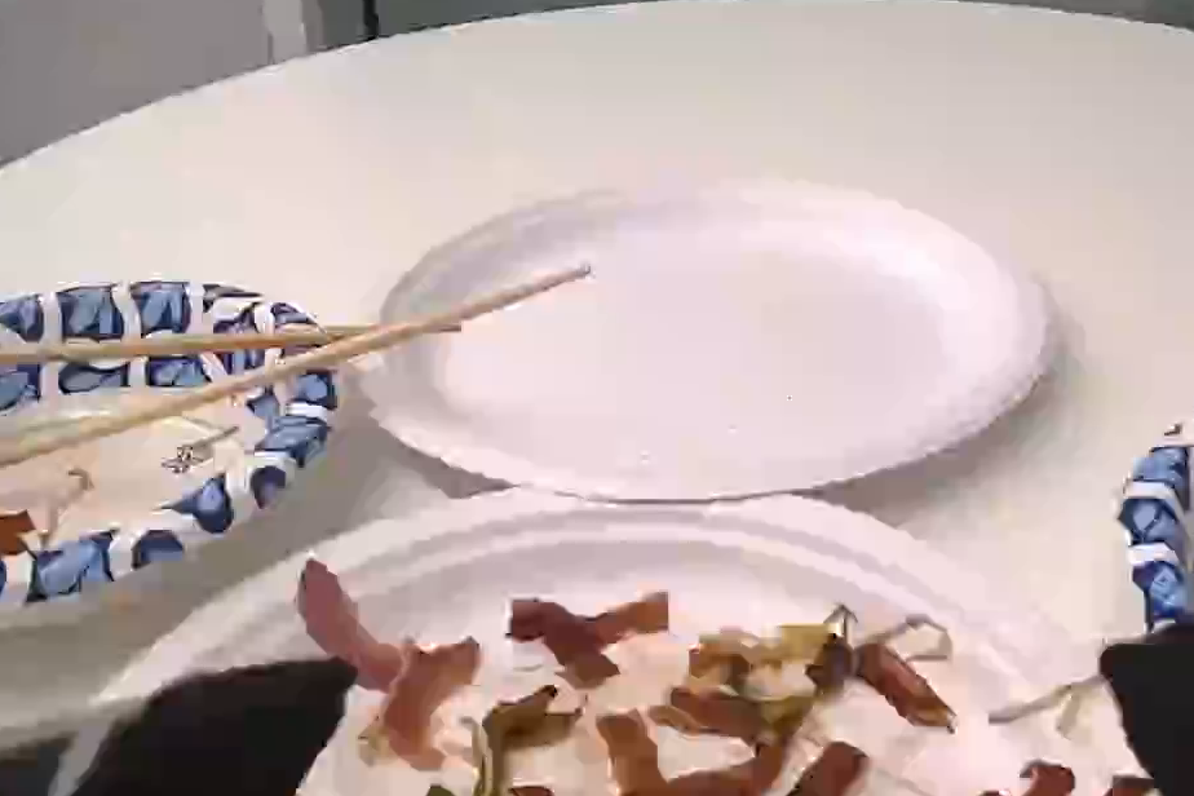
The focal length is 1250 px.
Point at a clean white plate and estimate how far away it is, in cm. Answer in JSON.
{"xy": [769, 335], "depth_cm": 48.1}
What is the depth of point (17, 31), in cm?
109.5
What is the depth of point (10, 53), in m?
1.093
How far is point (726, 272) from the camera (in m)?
0.529
